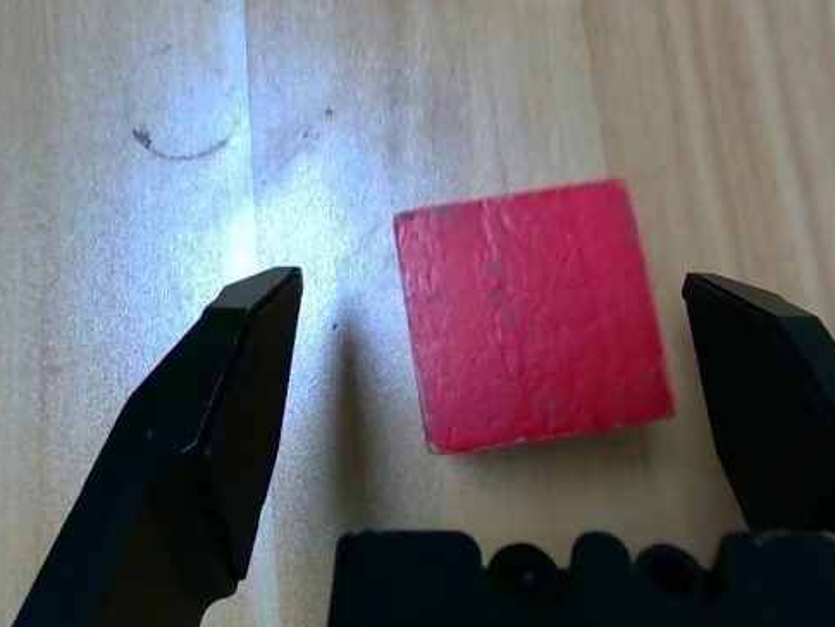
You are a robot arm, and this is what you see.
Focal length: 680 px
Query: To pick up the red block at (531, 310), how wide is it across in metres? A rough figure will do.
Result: about 0.04 m
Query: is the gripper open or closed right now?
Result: it's open
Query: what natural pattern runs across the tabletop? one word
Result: woodgrain
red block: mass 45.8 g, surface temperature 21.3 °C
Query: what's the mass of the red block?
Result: the red block has a mass of 45.8 g.
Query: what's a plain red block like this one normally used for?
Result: stacking and building
